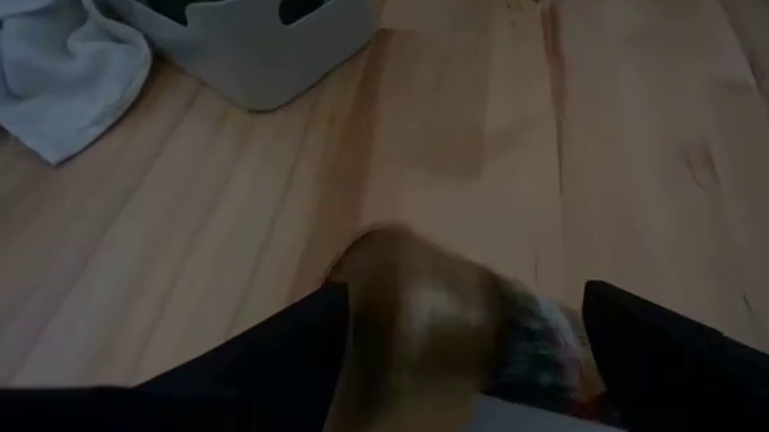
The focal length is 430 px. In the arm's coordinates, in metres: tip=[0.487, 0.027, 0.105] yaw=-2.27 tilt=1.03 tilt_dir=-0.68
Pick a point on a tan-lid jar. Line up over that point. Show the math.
Tan-lid jar: at (428, 339)
Spot straight below the gripper: (464, 415)
Error right in the picture ≈ -0.011 m
Error up in the picture ≈ -0.010 m, ignoring height (the point only appears above the landing spot because of the viewpoint)
Picture right, in the arm's axes = (cos(yaw), sin(yaw)) = (cos(-2.27), sin(-2.27)) = (-0.644, -0.765)
Picture up, in the arm's axes = (-sin(yaw), cos(yaw)) = (0.765, -0.644)
Move = error right × picture right + error up × picture up = -0.011 × (-0.644, -0.765) + (-0.010) × (0.765, -0.644) = (-0.001, 0.015) m
Target = tip + move = (0.487, 0.027) + (-0.001, 0.015) = (0.486, 0.042) m
Distance to move = √((-0.001)² + 0.015²) = 0.015 m
Lined up before the move (within 0.02 m)? 0.015 < 0.02, so yes
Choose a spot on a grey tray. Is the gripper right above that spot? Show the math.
Grey tray: at (254, 38)
Spot straight below the gripper: (464, 415)
Error right in the picture ≈ -0.118 m
Error up in the picture ≈ 0.200 m
Picture right, in the arm's axes = (cos(yaw), sin(yaw)) = (cos(-2.27), sin(-2.27)) = (-0.644, -0.765)
Picture up, in the arm's axes = (-sin(yaw), cos(yaw)) = (0.765, -0.644)
Move = error right × picture right + error up × picture up = -0.118 × (-0.644, -0.765) + 0.200 × (0.765, -0.644) = (0.229, -0.039) m
Target = tip + move = (0.487, 0.027) + (0.229, -0.039) = (0.716, -0.012) m
Distance to move = √(0.229² + (-0.039)²) = 0.232 m
Lined up (within 0.02 m)? 0.232 ≥ 0.02, so no
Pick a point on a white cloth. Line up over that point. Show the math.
White cloth: at (67, 51)
Spot straight below the gripper: (464, 415)
Error right in the picture ≈ -0.280 m
Error up in the picture ≈ 0.248 m
Picture right, in the arm's axes = (cos(yaw), sin(yaw)) = (cos(-2.27), sin(-2.27)) = (-0.644, -0.765)
Picture up, in the arm's axes = (-sin(yaw), cos(yaw)) = (0.765, -0.644)
Move = error right × picture right + error up × picture up = -0.280 × (-0.644, -0.765) + 0.248 × (0.765, -0.644) = (0.370, 0.054) m
Target = tip + move = (0.487, 0.027) + (0.370, 0.054) = (0.857, 0.081) m
Distance to move = √(0.370² + 0.054²) = 0.374 m
Lined up before the move (within 0.02 m)? 0.374 ≥ 0.02, so no
